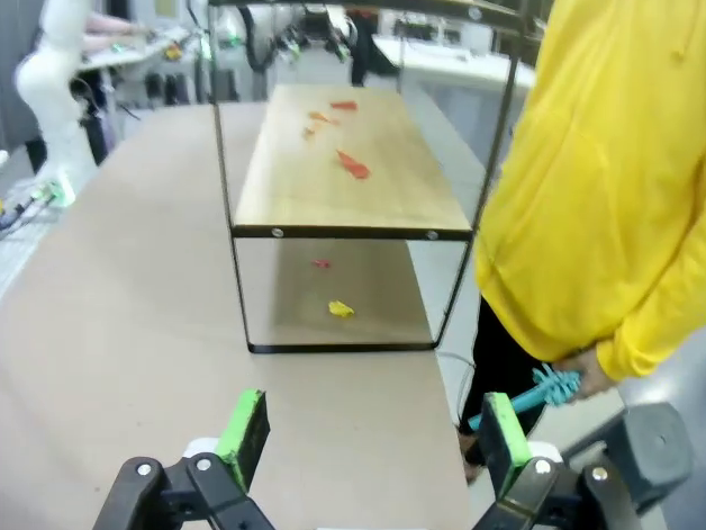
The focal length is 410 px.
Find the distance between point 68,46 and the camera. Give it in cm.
Around 65.0 cm.

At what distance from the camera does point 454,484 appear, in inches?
Looks like 12.4 in.

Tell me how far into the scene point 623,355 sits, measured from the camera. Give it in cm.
Approximately 44.5 cm.

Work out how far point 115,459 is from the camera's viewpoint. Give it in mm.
Its depth is about 300 mm.

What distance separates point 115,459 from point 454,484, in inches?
It's about 12.3 in.

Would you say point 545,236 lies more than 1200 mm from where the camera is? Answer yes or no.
no

